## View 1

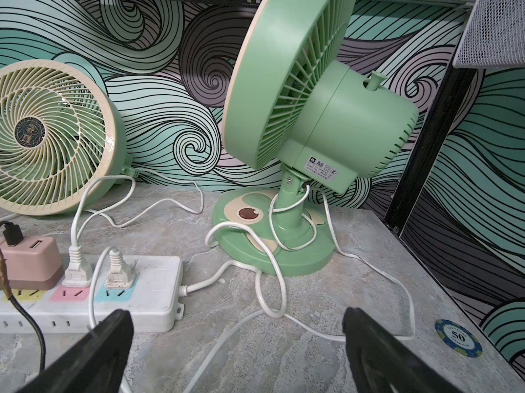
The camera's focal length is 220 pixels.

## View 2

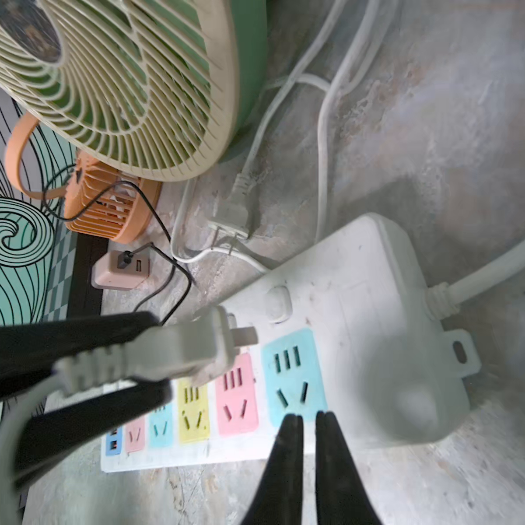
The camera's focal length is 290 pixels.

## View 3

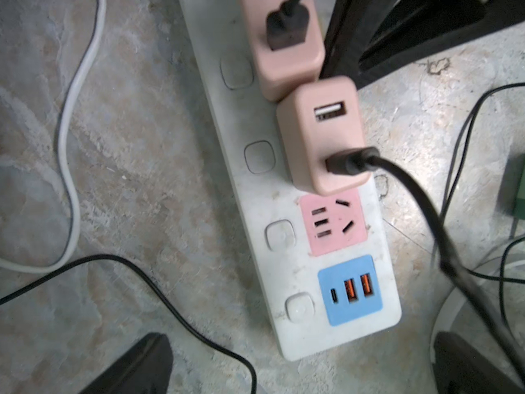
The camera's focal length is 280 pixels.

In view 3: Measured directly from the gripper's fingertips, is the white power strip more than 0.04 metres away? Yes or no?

yes

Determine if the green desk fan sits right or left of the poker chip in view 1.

left

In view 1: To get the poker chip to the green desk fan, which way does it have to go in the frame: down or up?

up

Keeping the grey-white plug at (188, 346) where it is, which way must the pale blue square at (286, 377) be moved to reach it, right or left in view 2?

left

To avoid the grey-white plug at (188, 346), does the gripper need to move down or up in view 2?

down

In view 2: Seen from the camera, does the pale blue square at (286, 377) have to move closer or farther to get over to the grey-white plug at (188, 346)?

closer

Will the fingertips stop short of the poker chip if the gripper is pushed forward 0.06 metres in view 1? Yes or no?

yes

